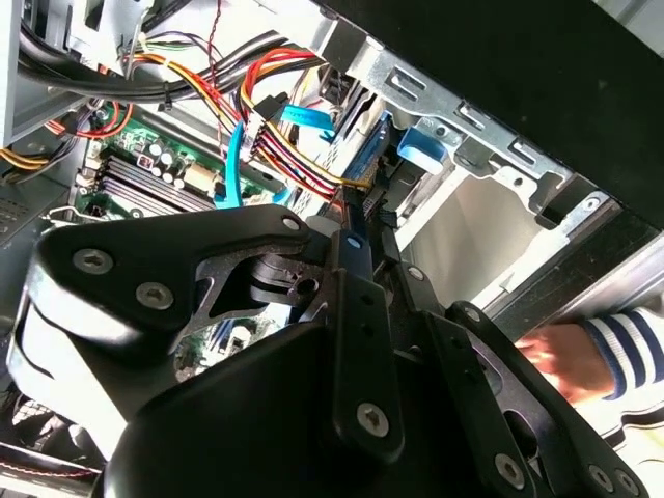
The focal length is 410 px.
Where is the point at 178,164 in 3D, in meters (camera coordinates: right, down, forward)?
(-0.117, -0.063, 0.315)

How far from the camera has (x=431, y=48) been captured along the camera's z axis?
114 millimetres

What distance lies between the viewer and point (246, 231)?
10.0cm

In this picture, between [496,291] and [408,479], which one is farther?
[496,291]

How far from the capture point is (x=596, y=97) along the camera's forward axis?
0.388 ft

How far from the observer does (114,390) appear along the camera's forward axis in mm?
66

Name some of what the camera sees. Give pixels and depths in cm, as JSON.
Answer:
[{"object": "striped sleeve", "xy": [612, 348], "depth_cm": 37.2}]

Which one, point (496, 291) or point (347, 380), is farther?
point (496, 291)

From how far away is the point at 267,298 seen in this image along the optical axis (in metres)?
0.113

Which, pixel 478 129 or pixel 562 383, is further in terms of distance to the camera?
pixel 562 383

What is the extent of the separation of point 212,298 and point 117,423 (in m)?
0.038

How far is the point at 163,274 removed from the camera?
77 millimetres

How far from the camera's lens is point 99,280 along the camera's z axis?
70mm

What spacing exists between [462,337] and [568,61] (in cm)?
8.3

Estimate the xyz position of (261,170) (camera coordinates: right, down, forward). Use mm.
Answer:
(-54, -60, 324)

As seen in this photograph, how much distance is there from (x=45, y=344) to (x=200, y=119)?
0.861ft

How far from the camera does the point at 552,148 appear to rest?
12.8 cm

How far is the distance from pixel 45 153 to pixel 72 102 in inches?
2.72
